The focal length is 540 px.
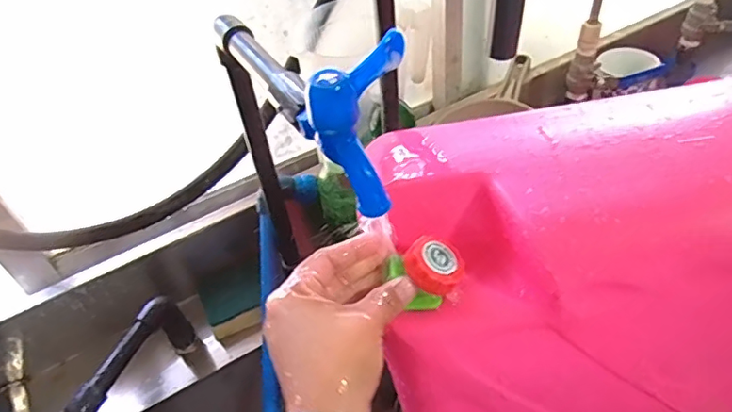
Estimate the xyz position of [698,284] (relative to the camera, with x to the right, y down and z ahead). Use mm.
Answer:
(198, 47, 315)

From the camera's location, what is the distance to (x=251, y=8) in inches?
26.87

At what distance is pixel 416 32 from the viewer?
70.5 cm

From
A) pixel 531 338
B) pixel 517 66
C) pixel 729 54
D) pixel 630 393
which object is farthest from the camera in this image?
pixel 729 54

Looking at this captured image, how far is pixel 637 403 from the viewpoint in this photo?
401mm

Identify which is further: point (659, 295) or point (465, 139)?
point (465, 139)

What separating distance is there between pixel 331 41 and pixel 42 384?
1.795 ft

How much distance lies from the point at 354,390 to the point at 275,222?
33.6cm

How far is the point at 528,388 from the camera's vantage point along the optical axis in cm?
38.0

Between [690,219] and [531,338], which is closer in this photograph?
[690,219]

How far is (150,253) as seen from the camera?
0.645 meters

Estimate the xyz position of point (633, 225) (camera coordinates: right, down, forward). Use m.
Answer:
(0.157, 0.012, 0.311)

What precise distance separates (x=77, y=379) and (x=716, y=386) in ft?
2.209

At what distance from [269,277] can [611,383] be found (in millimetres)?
386

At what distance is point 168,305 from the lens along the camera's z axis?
61.3cm

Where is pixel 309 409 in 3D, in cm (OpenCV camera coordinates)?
(-2.9, 10.3, 27.6)

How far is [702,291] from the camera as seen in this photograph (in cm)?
31.9

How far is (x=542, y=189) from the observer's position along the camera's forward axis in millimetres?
337

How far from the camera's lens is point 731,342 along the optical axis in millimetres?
363

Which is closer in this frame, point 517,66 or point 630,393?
point 630,393

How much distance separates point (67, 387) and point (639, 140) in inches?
26.31

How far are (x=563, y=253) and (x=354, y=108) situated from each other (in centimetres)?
14.9

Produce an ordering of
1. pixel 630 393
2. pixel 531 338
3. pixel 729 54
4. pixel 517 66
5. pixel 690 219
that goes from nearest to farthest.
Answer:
pixel 690 219 < pixel 531 338 < pixel 630 393 < pixel 517 66 < pixel 729 54
